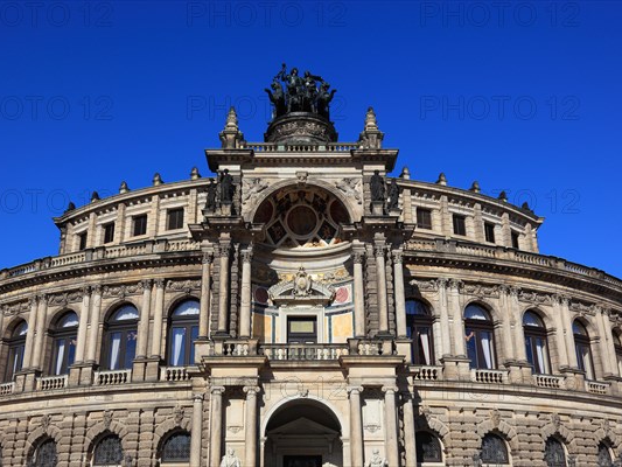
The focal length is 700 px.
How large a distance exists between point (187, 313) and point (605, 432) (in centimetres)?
2357

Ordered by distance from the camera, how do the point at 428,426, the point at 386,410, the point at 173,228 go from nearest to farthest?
the point at 386,410, the point at 428,426, the point at 173,228

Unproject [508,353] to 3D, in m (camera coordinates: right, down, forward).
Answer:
(10.57, 6.41, 37.56)

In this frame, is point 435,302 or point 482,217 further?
point 482,217

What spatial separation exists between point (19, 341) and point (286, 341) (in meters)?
16.8

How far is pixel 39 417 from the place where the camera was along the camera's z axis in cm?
3683

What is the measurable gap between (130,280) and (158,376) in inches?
232

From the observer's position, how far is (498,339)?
3809 centimetres

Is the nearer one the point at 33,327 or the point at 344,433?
the point at 344,433

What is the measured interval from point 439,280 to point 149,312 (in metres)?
15.8

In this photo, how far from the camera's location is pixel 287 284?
116 feet

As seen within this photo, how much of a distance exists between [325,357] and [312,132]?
49.5 ft

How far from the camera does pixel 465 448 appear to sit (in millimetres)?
34863

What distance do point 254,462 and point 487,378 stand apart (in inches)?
559

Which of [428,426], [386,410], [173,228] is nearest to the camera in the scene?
[386,410]

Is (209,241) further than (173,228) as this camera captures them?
No

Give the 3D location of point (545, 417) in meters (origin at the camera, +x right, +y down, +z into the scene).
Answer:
(12.26, 9.61, 36.65)

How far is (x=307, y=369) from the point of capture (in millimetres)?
30407

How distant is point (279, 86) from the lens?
140ft

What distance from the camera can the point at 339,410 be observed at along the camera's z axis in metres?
29.9

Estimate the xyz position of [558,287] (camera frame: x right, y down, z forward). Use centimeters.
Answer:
(1429, 313, 4052)

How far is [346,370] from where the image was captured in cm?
3018

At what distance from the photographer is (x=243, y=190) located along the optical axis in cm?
3480
